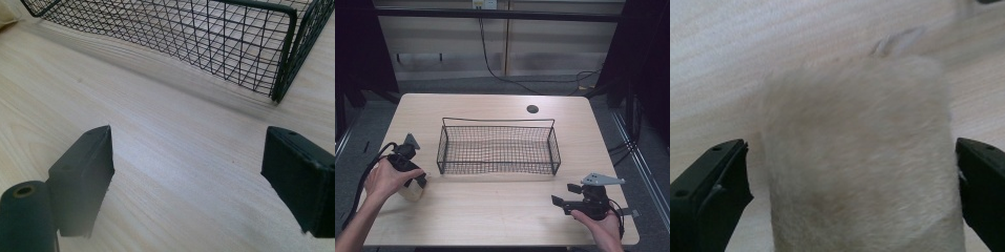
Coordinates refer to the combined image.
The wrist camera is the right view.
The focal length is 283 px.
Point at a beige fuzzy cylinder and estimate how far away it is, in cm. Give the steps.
Location: (859, 177)
Endpoints: (769, 179), (954, 161)
Apparent span = √((954 − 769)² + (179 − 161)²) = 186 px
Physical span ≈ 4.9 cm
Distance = focal length × physical span / apparent span = 283 × 4.9 / 186 = 7.5 cm
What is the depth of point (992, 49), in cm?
12.6
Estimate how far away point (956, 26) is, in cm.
12.1
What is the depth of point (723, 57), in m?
0.111
